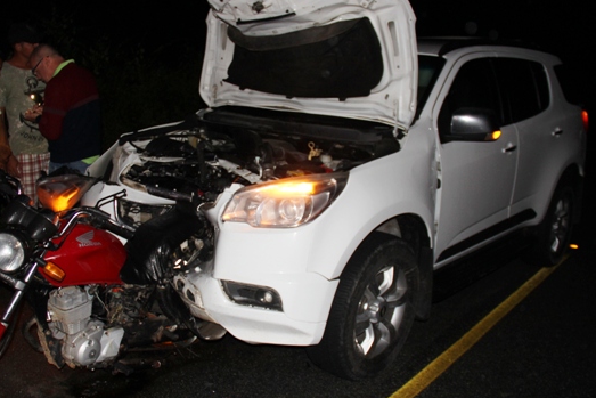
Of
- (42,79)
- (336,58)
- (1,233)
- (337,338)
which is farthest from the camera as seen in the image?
(42,79)

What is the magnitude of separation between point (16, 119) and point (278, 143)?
2.49 meters

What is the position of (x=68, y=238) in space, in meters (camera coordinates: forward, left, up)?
(3.34, 1.17, -0.20)

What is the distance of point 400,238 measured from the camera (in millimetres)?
4029

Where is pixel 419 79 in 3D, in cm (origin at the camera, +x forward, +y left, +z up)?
(476, -86, 84)

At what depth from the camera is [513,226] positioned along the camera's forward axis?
545 cm

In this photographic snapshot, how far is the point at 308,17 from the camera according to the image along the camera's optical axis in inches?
165

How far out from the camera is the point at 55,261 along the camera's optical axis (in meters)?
3.23

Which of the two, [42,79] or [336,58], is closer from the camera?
[336,58]

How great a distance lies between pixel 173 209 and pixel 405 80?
164 cm

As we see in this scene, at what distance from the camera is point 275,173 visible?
3886mm

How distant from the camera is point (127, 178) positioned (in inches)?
163

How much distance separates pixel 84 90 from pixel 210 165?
1.65m

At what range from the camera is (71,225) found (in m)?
3.23

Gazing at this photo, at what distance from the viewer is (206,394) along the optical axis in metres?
3.84

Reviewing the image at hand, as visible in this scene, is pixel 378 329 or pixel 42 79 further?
pixel 42 79

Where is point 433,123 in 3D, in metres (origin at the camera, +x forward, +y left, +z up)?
(4.37, -0.88, 0.49)

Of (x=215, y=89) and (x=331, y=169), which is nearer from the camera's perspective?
(x=331, y=169)

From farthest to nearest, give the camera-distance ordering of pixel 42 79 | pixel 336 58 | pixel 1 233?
pixel 42 79
pixel 336 58
pixel 1 233

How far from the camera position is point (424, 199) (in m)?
4.15

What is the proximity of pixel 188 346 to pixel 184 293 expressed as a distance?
2.14 ft

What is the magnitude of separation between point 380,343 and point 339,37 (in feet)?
6.40

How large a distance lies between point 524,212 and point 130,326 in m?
3.41
